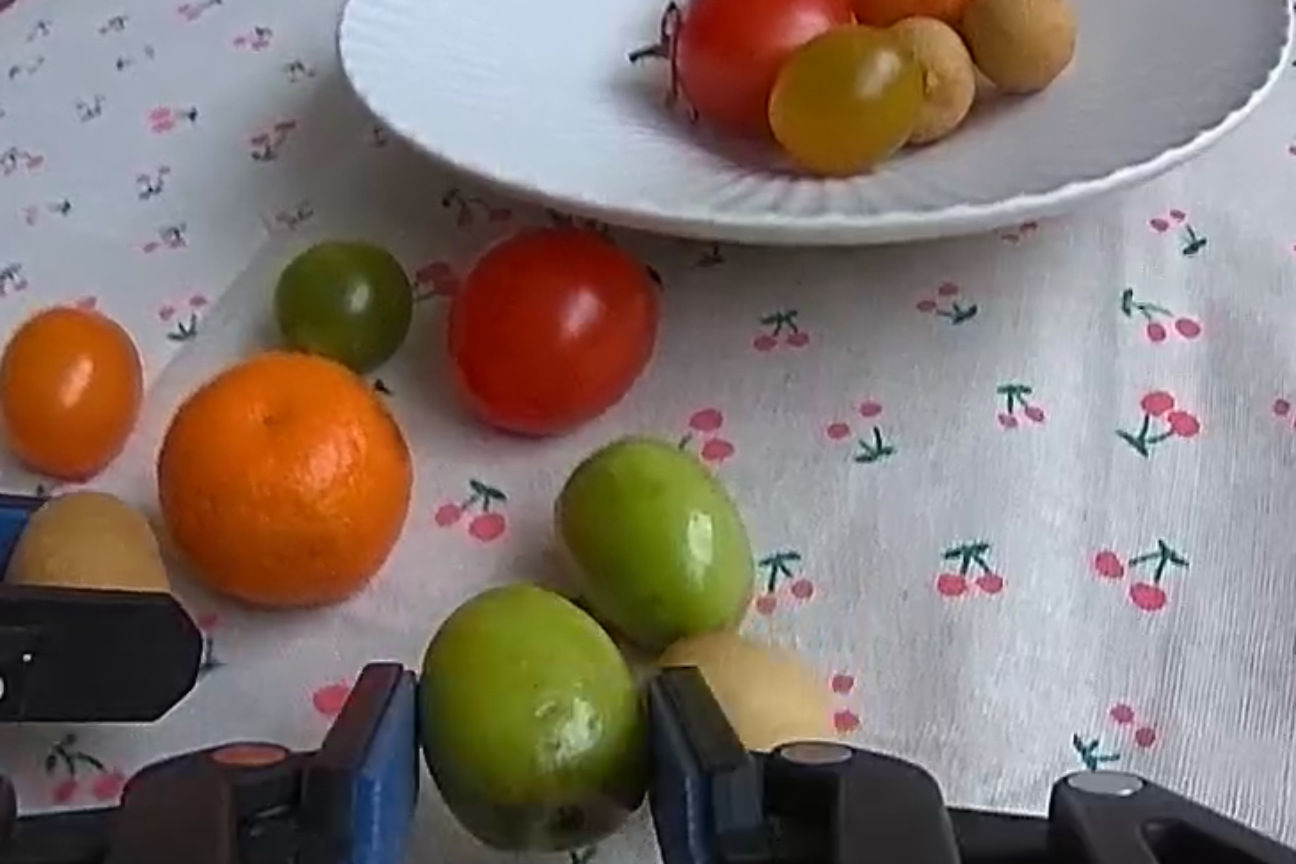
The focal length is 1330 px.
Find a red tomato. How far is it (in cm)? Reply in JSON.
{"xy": [555, 312], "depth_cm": 22.6}
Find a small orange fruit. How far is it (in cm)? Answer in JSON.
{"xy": [278, 472], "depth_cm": 19.9}
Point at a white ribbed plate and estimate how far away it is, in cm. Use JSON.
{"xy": [496, 22], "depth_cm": 30.5}
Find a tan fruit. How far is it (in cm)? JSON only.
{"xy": [1019, 22], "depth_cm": 25.4}
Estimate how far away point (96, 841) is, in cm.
8.8
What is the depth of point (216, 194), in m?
0.322
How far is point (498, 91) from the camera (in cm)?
28.1
